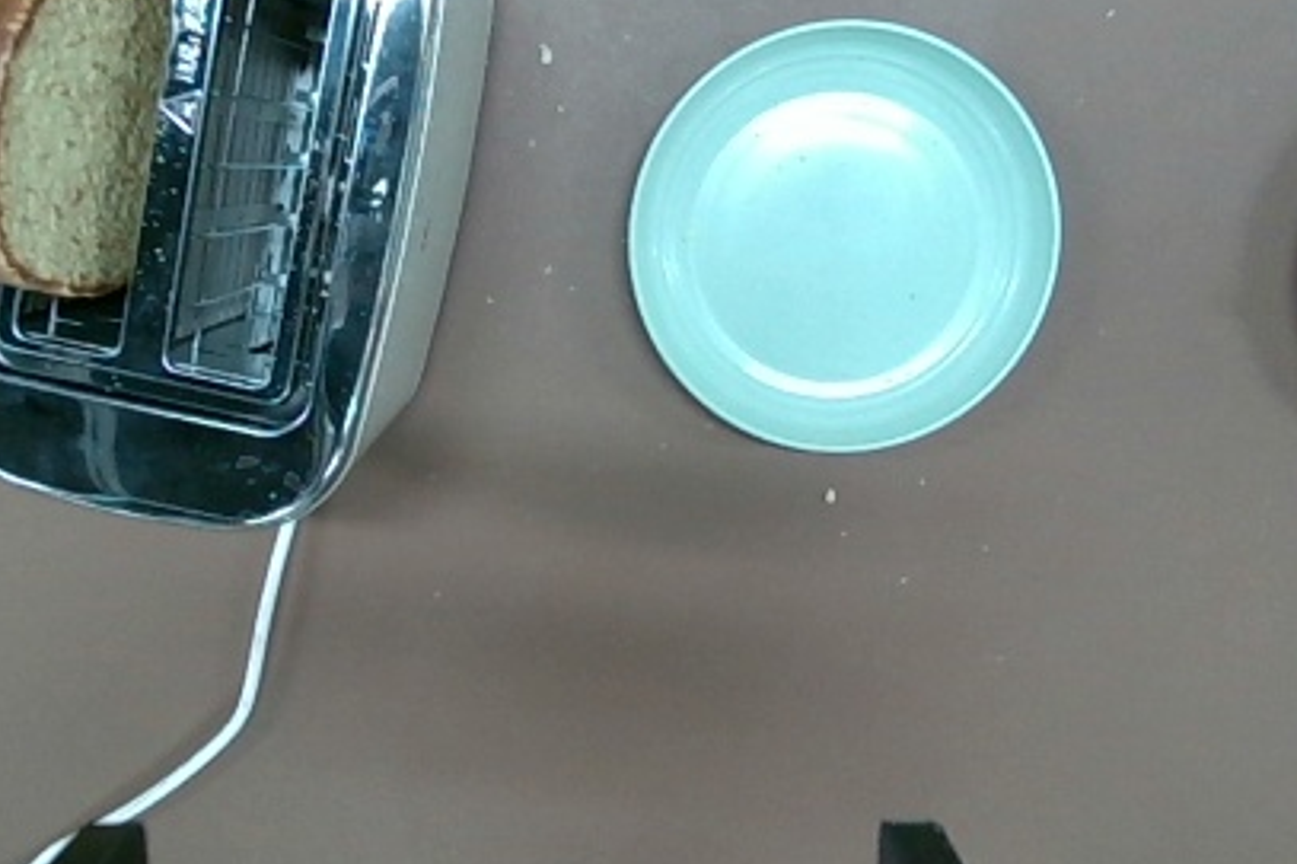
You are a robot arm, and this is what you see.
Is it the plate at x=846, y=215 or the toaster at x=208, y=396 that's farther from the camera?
plate
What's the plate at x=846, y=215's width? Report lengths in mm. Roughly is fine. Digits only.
199
